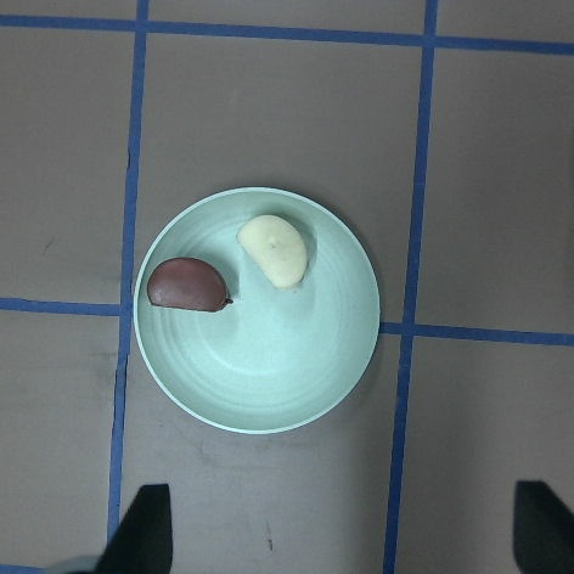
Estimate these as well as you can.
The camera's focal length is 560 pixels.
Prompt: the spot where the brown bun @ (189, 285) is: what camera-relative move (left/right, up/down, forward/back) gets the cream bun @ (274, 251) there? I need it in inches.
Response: 2.7 left, 1.1 down, 0.1 forward

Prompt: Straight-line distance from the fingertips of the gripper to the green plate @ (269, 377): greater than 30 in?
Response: no

